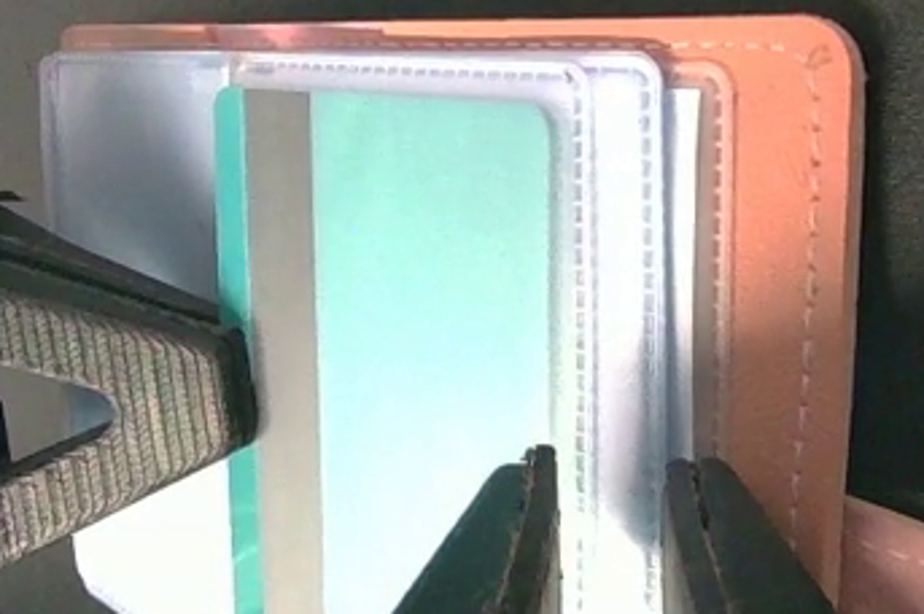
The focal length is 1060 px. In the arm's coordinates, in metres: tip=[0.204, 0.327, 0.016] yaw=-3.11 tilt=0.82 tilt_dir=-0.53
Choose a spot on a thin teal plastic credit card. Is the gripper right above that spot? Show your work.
Thin teal plastic credit card: pixel (383, 216)
Going straight down, the gripper lands at: (659, 498)
Gap right in the image ≈ -0.037 m
Gap up in the image ≈ 0.024 m
Image right, in the arm's axes = (cos(yaw), sin(yaw)) = (cos(-3.11), sin(-3.11)) = (-1.000, -0.032)
Image up, in the arm's axes = (-sin(yaw), cos(yaw)) = (0.032, -1.000)
Move = gap right × image right + gap up × image up = -0.037 × (-1.000, -0.032) + 0.024 × (0.032, -1.000) = (0.038, -0.023) m
Goal = tip + move = (0.204, 0.327) + (0.038, -0.023) = (0.242, 0.304) m
Length of the move = √(0.038² + (-0.023)²) = 0.044 m
Lined up (within 0.02 m)? 0.044 ≥ 0.02, so no
